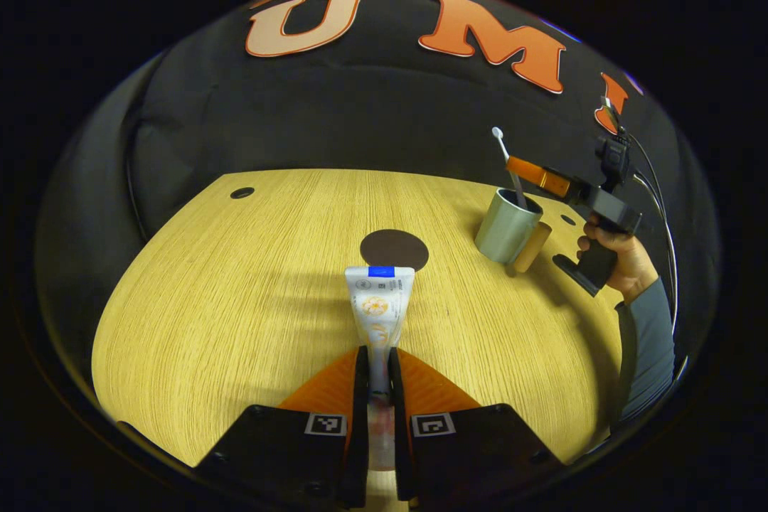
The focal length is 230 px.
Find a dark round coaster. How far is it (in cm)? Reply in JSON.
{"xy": [395, 249], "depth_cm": 33.5}
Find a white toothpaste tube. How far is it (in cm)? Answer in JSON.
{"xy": [379, 301], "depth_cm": 14.7}
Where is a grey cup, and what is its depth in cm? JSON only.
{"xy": [507, 225], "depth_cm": 29.4}
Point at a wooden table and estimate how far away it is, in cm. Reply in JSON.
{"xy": [221, 305], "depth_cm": 22.2}
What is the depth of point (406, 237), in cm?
36.0
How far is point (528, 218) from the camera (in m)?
0.268
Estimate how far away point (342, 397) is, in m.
0.084
